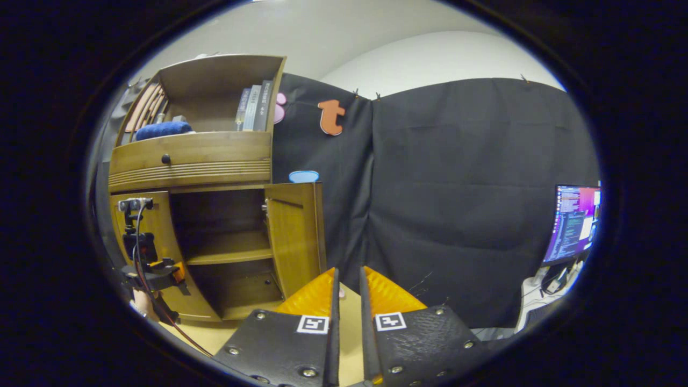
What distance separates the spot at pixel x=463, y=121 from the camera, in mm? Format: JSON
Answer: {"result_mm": 616}
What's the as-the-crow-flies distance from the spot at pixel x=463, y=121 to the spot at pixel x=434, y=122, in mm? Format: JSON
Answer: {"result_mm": 163}
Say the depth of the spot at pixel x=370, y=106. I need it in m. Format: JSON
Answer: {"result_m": 1.112}
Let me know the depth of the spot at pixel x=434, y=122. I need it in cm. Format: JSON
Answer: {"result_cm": 74.1}
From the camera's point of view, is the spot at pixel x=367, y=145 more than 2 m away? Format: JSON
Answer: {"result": false}
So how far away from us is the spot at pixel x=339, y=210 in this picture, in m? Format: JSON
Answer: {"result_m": 0.953}
